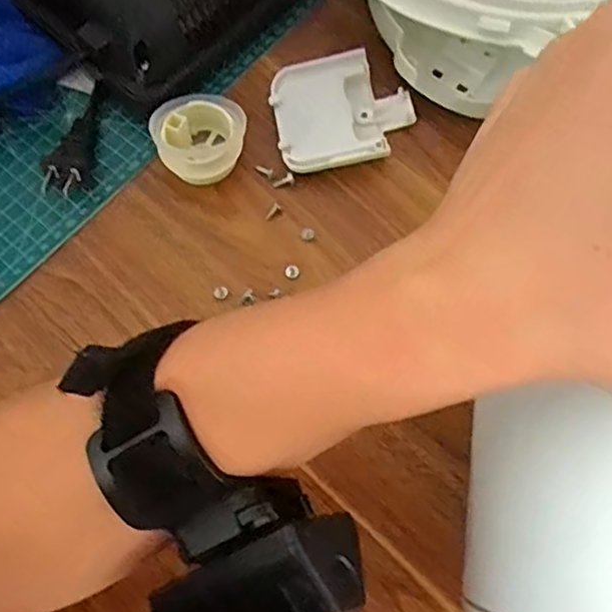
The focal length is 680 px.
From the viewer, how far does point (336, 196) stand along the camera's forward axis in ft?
1.252

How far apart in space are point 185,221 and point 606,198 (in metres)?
0.266

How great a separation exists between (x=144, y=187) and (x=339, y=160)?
111mm

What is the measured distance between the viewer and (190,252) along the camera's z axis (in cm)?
36.8

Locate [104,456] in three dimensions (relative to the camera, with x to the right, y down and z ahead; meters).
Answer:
(-0.060, 0.045, 0.198)

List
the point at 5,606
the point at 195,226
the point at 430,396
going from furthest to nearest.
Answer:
the point at 195,226
the point at 5,606
the point at 430,396

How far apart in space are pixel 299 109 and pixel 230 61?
59 mm

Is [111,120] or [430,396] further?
[111,120]

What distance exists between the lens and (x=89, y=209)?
0.381 meters

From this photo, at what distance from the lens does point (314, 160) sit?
382mm

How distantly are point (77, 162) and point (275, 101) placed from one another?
4.67 inches

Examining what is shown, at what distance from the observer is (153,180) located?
38.6 cm

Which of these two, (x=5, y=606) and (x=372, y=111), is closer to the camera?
(x=5, y=606)

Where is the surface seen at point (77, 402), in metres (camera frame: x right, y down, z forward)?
(-0.068, 0.029, 0.200)

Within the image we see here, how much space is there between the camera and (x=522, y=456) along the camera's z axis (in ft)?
0.715

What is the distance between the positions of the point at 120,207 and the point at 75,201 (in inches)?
0.97

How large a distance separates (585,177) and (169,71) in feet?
0.991

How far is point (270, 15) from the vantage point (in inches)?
16.98

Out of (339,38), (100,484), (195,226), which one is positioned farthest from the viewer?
(339,38)

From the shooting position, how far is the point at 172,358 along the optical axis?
199 mm

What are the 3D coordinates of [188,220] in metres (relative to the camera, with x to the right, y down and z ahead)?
(-0.065, -0.047, 0.375)

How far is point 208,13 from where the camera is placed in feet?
1.306

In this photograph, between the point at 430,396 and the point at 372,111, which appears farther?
the point at 372,111
